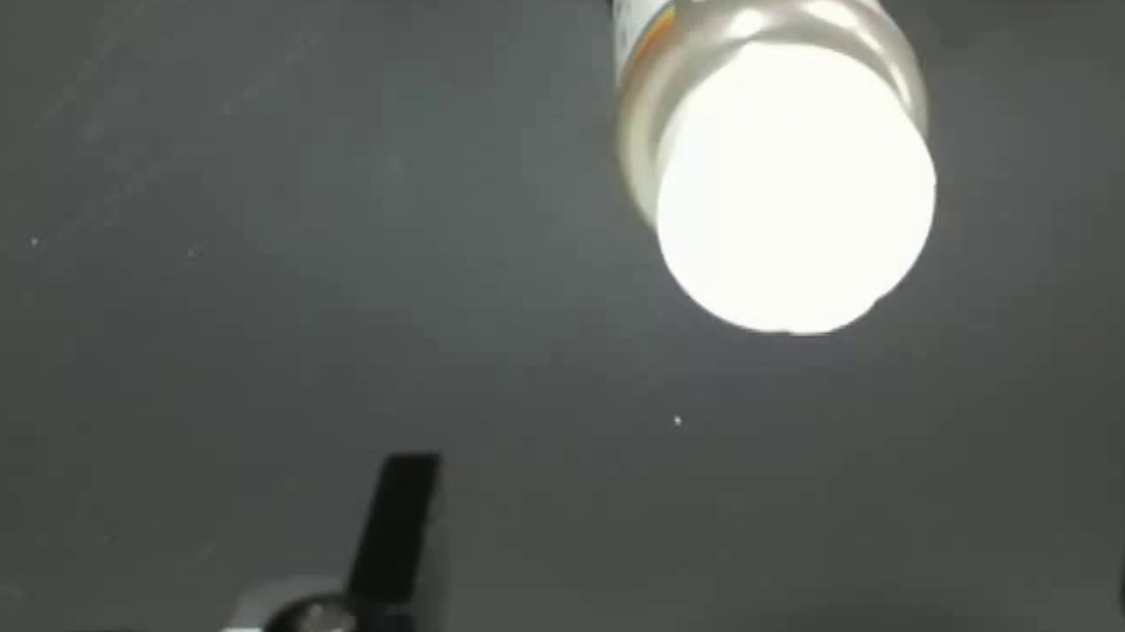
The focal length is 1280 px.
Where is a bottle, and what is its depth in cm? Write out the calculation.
Pixel: (770, 114)
Edge pixels: (616, 123), (922, 86)
Size in pixels = sqrt((922 - 616)^2 + (123 - 86)^2) = 308 px
True size ≈ 4.7 cm
Distance from the camera = focal length * true size / size in pixels = 1280 * 4.7 / 308 = 19.5 cm
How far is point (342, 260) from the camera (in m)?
0.315
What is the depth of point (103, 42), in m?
0.286
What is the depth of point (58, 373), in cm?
33.5
